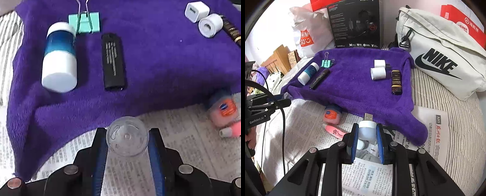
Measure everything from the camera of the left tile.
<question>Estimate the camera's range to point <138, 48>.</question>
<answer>about 9.0 in</answer>
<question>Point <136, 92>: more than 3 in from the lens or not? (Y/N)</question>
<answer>Y</answer>
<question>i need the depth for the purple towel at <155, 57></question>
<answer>about 8.8 in</answer>
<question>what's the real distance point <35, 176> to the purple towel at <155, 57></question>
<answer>about 7.3 in</answer>
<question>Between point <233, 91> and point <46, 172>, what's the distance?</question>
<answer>about 8.5 in</answer>
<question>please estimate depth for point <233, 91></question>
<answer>about 7.6 in</answer>
